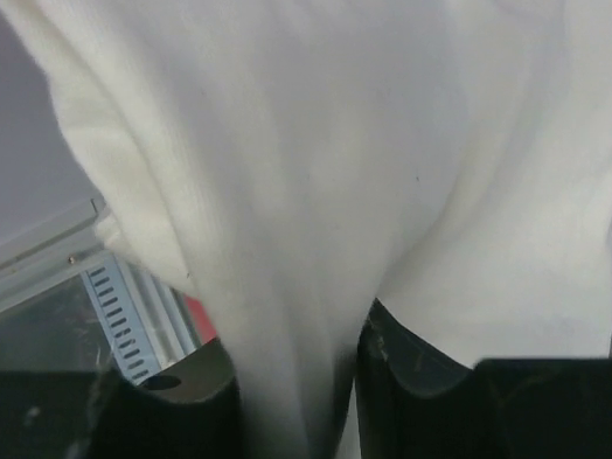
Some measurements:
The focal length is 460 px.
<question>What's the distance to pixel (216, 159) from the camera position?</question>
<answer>10.1 cm</answer>
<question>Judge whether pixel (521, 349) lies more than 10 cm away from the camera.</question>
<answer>yes</answer>
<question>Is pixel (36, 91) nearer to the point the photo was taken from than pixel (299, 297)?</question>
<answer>no</answer>
